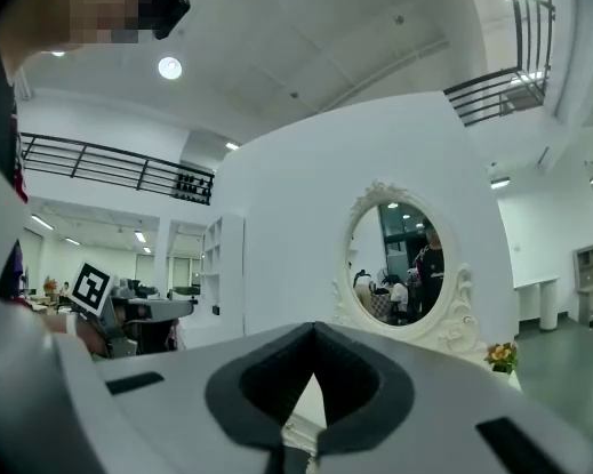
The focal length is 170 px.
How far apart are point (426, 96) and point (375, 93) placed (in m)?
4.620

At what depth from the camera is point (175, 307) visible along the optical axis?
0.237 metres

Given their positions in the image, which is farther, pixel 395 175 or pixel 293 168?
pixel 293 168

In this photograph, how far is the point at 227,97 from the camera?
434.3 cm

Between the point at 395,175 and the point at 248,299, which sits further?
the point at 248,299

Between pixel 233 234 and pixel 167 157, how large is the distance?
13.292 feet

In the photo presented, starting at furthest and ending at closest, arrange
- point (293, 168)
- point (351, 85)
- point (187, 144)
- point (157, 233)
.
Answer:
point (187, 144) > point (351, 85) > point (157, 233) > point (293, 168)

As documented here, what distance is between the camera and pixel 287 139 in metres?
1.520

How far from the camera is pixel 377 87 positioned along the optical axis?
11.652 feet

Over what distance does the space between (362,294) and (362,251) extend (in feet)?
0.690

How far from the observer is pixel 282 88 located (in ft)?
13.179

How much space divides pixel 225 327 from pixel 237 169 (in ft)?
7.081

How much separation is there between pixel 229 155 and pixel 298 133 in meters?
2.287

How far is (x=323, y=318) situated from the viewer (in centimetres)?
89.7

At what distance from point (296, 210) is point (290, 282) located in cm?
50.6

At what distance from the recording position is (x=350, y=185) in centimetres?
90.1

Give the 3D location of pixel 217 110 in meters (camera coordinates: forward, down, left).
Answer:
(4.188, -3.652, 2.345)

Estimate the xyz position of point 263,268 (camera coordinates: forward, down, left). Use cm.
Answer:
(145.5, 27.2, 28.5)

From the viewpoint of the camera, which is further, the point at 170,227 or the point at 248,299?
the point at 170,227

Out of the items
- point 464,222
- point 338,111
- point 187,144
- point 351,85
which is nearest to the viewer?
point 464,222

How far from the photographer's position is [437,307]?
0.481 metres

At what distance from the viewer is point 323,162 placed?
42.85 inches

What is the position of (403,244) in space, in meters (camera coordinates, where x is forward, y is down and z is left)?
(0.663, 0.034, -0.464)
